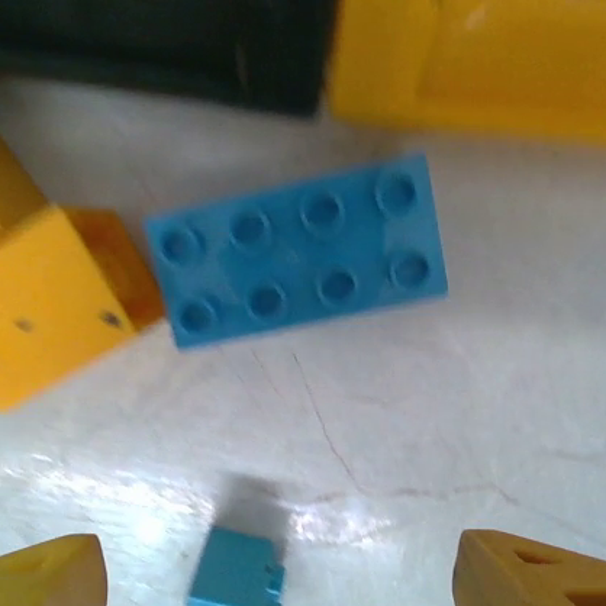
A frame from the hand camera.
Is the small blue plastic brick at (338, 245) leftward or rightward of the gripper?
right

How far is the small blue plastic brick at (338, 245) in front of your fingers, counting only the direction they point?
5.4 cm

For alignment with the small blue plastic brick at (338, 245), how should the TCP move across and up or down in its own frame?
1.4 cm right and 3.8 cm up

